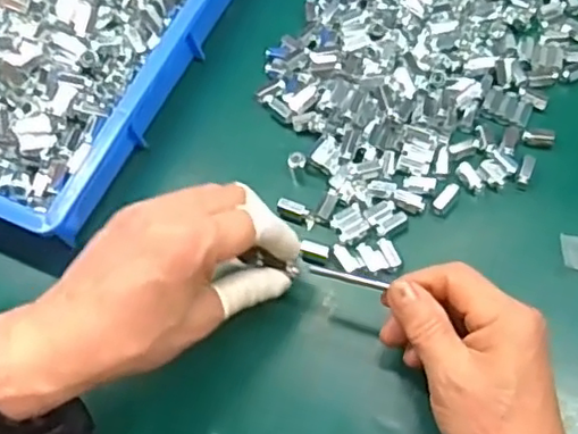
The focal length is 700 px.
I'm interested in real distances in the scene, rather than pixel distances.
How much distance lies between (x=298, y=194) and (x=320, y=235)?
39 mm

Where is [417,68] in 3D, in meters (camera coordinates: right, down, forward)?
(0.091, -0.102, 0.480)

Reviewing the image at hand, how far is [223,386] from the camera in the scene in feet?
1.425

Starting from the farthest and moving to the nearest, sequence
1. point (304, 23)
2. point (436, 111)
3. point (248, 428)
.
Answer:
point (304, 23) > point (436, 111) > point (248, 428)

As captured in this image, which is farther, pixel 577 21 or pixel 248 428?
pixel 577 21

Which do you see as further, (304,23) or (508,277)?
(304,23)

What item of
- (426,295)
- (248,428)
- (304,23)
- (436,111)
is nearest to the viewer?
(426,295)

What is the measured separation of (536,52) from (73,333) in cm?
35.8

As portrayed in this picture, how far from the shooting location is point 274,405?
42.7 centimetres

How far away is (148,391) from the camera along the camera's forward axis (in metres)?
0.431

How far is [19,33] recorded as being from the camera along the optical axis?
49.5 cm

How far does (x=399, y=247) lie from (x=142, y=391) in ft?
0.584

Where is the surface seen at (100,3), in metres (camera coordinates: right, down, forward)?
(-0.122, -0.143, 0.503)

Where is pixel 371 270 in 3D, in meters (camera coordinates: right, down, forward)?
(0.055, 0.034, 0.437)

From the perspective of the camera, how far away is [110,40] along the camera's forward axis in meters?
0.496

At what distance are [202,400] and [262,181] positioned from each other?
5.94 inches

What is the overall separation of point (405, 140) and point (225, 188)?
138 mm

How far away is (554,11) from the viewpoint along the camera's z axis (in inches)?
19.77

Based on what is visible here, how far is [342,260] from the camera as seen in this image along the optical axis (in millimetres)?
443

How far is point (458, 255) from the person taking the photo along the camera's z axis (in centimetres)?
44.1

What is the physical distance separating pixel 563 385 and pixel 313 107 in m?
0.250

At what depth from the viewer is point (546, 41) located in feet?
1.616
